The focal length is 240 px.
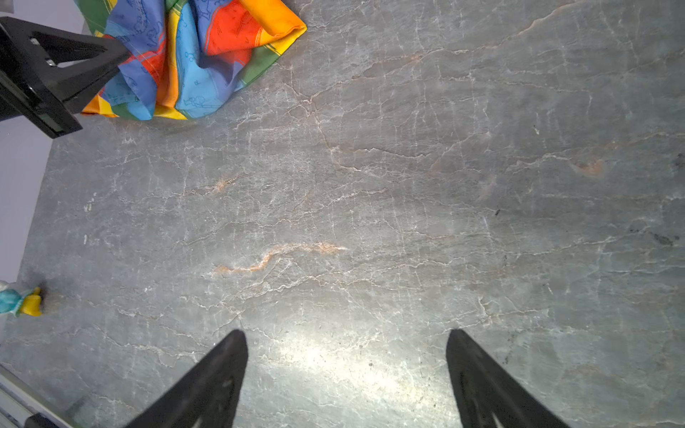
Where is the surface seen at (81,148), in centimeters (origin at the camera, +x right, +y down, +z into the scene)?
(-45.3, -9.3, 41.2)

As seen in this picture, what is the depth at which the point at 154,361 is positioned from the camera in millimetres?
306

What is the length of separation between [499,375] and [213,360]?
8.6cm

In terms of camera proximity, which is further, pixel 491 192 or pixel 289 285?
pixel 289 285

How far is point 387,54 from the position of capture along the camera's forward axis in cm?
26.2

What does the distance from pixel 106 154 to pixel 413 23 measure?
19.29 inches

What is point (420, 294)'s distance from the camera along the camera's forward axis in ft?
0.73

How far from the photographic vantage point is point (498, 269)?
8.10 inches

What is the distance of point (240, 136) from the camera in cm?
30.9

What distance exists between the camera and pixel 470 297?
20.9 cm

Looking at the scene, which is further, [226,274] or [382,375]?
[226,274]

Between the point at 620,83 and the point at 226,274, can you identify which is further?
the point at 226,274

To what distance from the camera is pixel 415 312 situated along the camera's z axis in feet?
0.72

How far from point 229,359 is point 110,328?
0.40 m

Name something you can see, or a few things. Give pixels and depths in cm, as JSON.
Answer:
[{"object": "jacket", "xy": [200, 55], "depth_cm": 29.1}]

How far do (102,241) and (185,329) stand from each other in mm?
207

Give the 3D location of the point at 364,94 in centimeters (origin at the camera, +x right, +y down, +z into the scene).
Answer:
(2.1, -11.5, 26.4)

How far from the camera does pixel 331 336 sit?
241 millimetres
